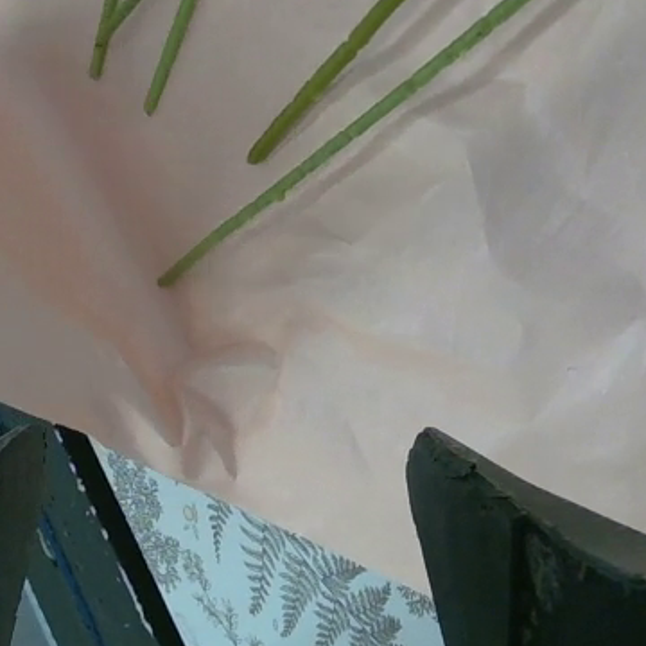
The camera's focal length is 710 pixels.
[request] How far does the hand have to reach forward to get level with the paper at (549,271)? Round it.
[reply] 7 centimeters.
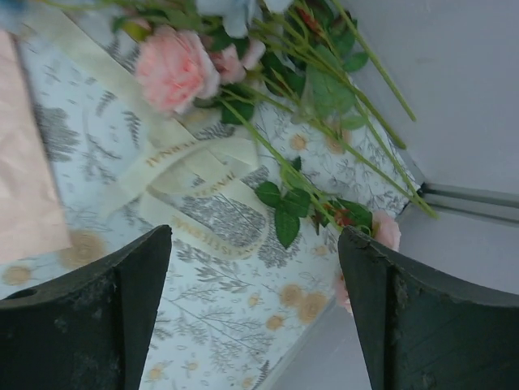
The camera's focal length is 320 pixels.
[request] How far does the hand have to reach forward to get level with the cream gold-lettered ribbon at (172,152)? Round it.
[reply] 15 centimeters.
